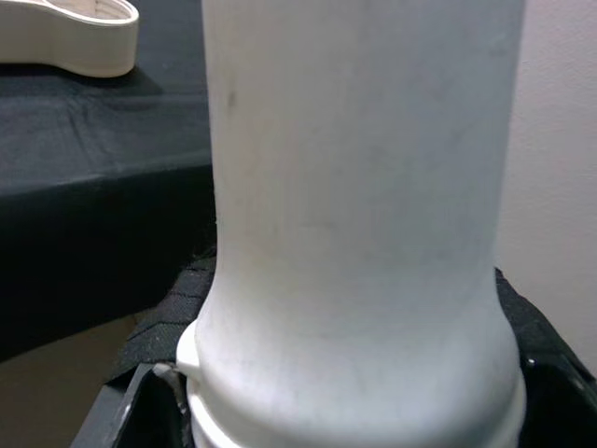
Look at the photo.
farther from camera (point column 548, row 398 vs point column 571, row 38) ... point column 571, row 38
farther from camera (point column 583, row 115 vs point column 297, row 361) ... point column 583, row 115
farther from camera (point column 33, row 169 vs point column 577, row 226) ... point column 577, row 226
point column 203, row 262 camera depth (mm) ... 85
point column 203, row 262 → point column 571, row 38 length (mm) ... 448
